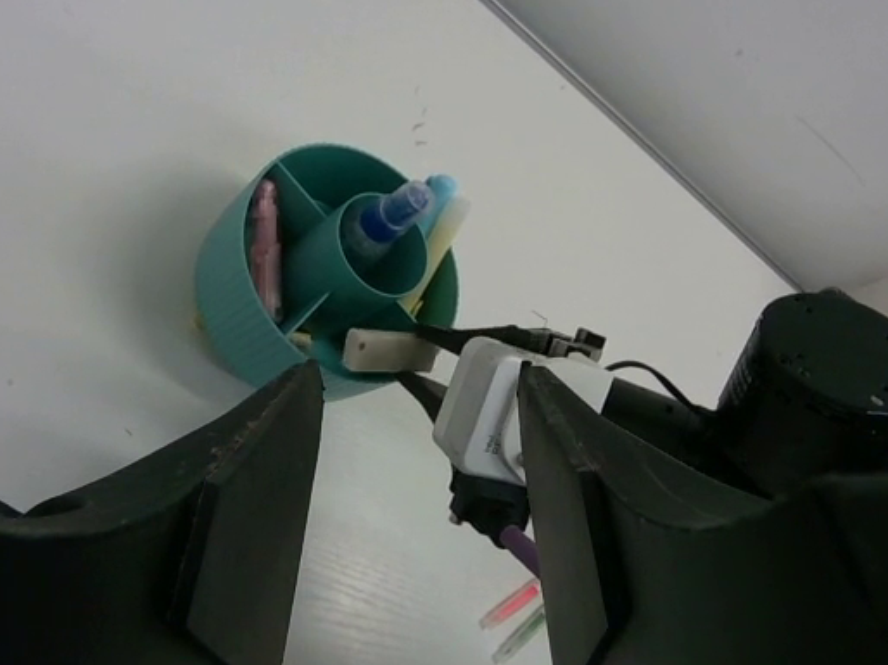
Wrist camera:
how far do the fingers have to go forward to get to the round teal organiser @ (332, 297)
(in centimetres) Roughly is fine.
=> 16 centimetres or so.
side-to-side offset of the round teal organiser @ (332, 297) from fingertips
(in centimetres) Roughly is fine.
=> 6 centimetres to the left, roughly.
